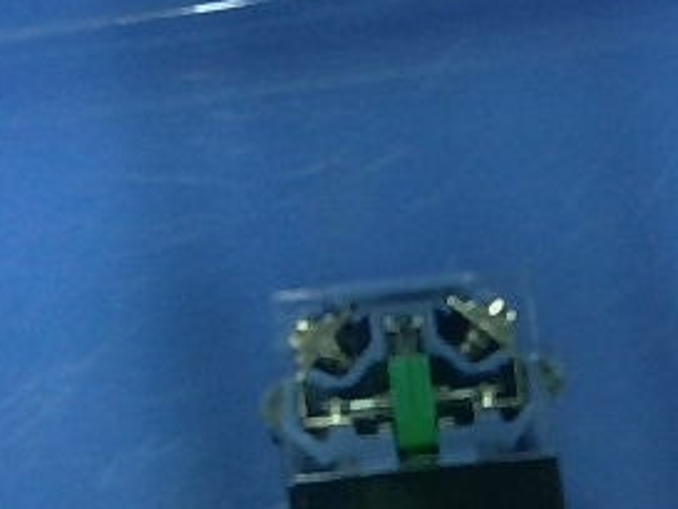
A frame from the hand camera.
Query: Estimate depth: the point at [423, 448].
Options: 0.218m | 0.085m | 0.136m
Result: 0.136m
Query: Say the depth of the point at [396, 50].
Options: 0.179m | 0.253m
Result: 0.179m
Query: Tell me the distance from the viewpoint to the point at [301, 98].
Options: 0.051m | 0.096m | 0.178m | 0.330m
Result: 0.178m
